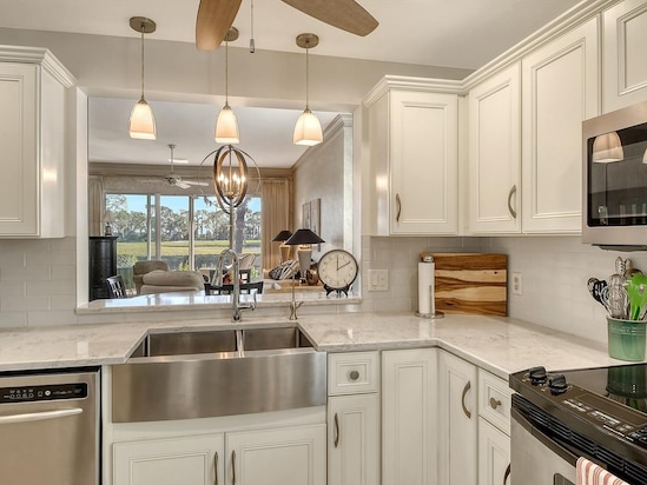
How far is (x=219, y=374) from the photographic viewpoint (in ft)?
5.13

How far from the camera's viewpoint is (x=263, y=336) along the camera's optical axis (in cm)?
208

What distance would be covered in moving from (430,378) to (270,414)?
0.69 metres

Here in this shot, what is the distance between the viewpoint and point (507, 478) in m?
1.36

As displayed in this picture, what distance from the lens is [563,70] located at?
154 cm

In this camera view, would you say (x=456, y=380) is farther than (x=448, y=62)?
No

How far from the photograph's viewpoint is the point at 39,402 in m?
1.42

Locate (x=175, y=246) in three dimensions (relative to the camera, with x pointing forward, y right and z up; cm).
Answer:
(746, -276, -8)

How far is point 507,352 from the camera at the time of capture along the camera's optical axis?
1572 mm

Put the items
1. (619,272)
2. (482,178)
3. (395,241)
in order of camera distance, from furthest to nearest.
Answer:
(395,241) → (482,178) → (619,272)

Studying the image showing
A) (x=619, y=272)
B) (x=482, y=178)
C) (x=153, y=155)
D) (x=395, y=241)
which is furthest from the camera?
(x=153, y=155)

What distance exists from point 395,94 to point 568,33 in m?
0.77

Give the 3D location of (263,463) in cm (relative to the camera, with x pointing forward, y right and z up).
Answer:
(160, -24, -87)

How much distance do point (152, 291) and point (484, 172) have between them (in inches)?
125

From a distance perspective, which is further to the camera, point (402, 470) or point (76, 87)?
point (76, 87)

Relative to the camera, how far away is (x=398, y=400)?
172 centimetres

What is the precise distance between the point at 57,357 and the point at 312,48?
6.34ft

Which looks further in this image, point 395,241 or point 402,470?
point 395,241

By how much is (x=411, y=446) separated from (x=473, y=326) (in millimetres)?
638

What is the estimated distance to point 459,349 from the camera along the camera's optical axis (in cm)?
163

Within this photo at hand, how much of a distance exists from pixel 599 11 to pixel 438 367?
56.1 inches

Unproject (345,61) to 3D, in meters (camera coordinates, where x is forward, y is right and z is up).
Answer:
(2.37, 0.13, 1.05)

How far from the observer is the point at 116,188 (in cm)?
714
